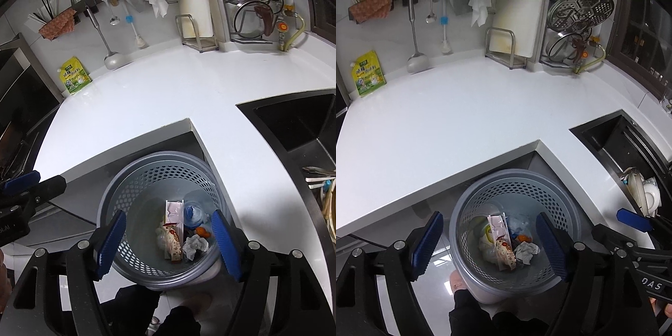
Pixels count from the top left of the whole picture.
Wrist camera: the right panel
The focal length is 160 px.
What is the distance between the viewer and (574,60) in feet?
1.547

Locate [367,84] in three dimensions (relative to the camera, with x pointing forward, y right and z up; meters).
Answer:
(0.384, -0.530, 0.348)

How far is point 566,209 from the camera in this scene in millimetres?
325

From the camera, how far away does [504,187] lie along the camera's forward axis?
1.246 feet

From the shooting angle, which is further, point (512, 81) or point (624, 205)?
point (512, 81)

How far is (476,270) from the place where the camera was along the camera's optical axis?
0.260m

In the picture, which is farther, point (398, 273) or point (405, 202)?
point (405, 202)

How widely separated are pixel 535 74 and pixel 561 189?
47.1 centimetres

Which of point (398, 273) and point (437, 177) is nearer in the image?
point (398, 273)

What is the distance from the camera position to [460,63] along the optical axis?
0.558 m

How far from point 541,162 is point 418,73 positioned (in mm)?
580

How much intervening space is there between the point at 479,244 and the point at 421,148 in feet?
1.173

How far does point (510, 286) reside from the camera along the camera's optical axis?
9.29 inches

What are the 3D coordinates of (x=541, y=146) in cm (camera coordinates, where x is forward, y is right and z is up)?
(32.7, 8.0, 4.6)

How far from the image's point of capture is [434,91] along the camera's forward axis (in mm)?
404

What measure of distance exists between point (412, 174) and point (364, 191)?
110 mm

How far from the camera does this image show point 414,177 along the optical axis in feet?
0.781
